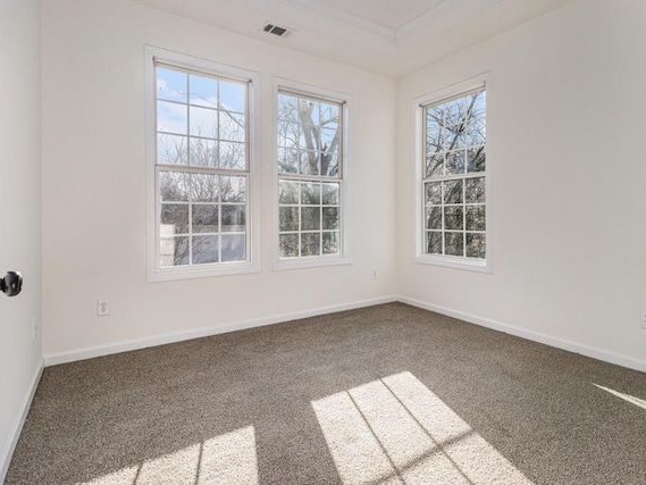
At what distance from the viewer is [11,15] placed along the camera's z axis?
1906 mm

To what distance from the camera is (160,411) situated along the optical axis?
6.98ft

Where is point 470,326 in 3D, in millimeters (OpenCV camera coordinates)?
(1483, 843, 3761)

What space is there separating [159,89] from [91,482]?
116 inches

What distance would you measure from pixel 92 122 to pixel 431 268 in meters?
3.60

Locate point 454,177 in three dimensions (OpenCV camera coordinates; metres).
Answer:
(1.44, -0.71, 4.10)

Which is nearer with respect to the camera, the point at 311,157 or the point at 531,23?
the point at 531,23

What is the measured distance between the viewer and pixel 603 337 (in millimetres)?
2916

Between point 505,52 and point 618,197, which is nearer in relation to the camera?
point 618,197

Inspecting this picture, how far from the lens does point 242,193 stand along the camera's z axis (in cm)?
373

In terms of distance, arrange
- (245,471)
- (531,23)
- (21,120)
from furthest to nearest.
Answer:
(531,23) → (21,120) → (245,471)

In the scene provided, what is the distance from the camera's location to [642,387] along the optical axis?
2.40 meters

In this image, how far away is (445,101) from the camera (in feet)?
13.9

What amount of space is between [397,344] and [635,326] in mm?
1735

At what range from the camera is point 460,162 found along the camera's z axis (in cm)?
409

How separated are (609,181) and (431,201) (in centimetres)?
183

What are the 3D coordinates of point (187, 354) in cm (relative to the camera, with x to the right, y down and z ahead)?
(-108, 90, 301)

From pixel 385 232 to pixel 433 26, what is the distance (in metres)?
2.27

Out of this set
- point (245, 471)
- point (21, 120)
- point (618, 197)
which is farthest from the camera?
point (618, 197)

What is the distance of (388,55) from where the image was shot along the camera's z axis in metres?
4.08

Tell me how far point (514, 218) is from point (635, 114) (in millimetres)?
1156

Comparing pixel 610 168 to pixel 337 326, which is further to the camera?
pixel 337 326

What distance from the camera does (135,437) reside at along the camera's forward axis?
6.15ft
